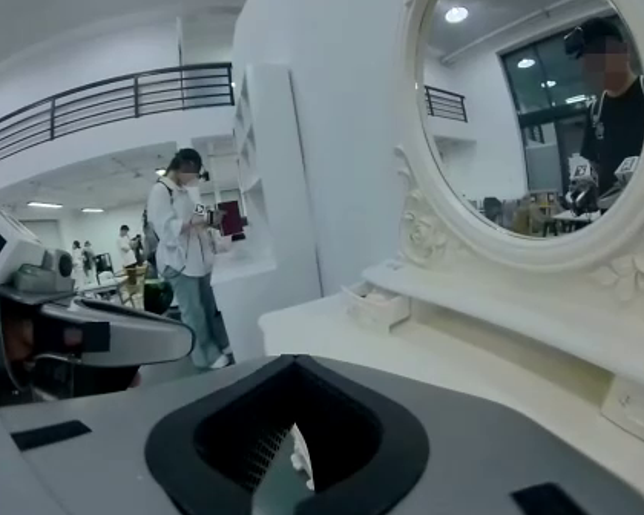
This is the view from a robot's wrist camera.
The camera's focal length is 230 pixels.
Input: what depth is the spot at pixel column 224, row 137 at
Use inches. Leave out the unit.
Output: 115.0
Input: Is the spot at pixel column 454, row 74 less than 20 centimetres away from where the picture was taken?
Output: no
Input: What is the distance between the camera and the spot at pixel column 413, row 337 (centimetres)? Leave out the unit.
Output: 46.4
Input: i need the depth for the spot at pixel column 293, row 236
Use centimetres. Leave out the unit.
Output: 124.4
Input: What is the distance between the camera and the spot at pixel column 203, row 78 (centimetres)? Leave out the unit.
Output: 271.8
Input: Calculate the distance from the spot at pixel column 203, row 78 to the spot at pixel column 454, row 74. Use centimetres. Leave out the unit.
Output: 391.3
